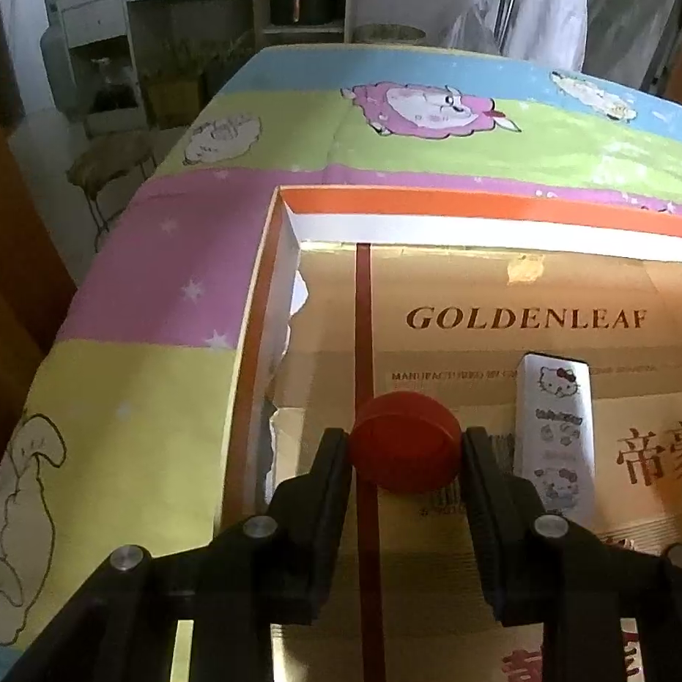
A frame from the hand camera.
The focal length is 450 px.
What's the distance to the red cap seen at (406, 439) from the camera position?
The red cap seen at (406, 439) sits 0.112m from the camera.
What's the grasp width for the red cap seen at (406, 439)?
Side to side, the width of the red cap seen at (406, 439) is about 0.029m.
